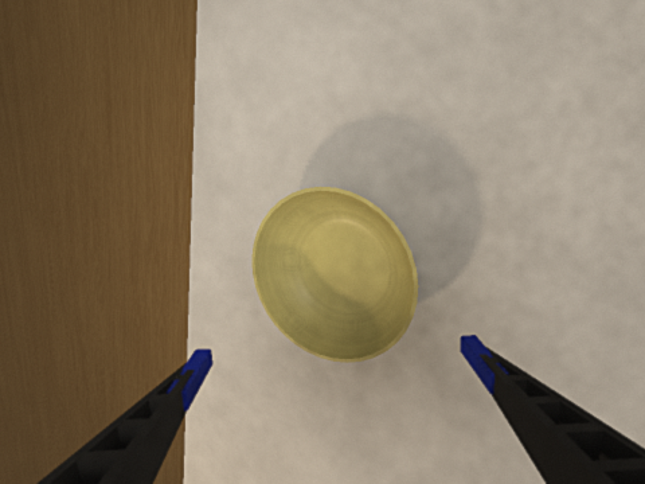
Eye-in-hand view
What is the depth value of the bowl at pixel (335, 274)?
A: 53.9 centimetres B: 20.5 centimetres C: 33.2 centimetres
Answer: C
What depth does the camera see the surface at (188, 245) at?
A: 88.9 centimetres B: 165.8 centimetres
Answer: B
What's the distance from my viewpoint to the surface at (101, 390)?
A: 133.8 centimetres B: 225.0 centimetres C: 378.5 centimetres D: 636.6 centimetres
Answer: B
Please tell me the depth of the surface at (253, 110) as seen from the camera.
A: 16.3 centimetres B: 7.9 centimetres C: 33.6 centimetres D: 69.2 centimetres
Answer: C
